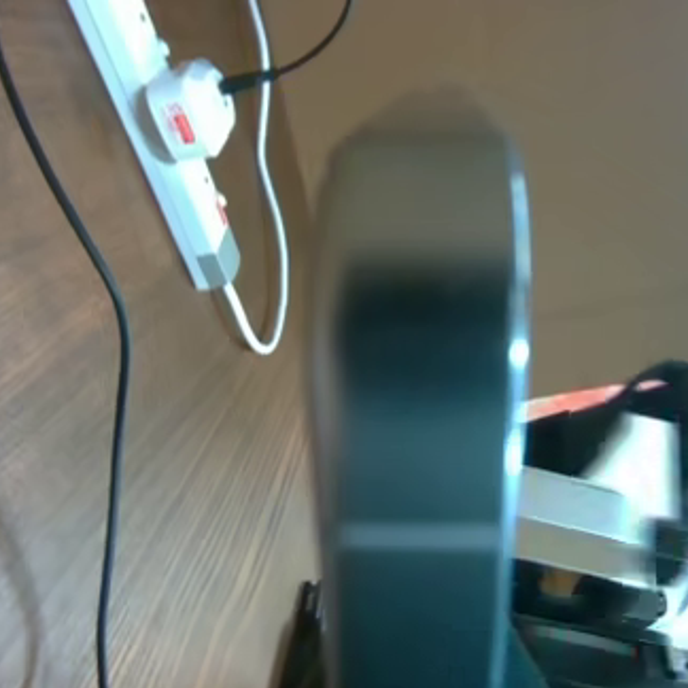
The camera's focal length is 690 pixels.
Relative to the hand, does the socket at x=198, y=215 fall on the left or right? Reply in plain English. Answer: To grasp the socket at x=198, y=215, the jaws have to slide left.
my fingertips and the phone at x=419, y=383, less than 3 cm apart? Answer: No
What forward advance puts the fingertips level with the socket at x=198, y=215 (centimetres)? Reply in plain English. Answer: Measured along the approach axis, the fingertips are short of the socket at x=198, y=215 by 38.9 cm.
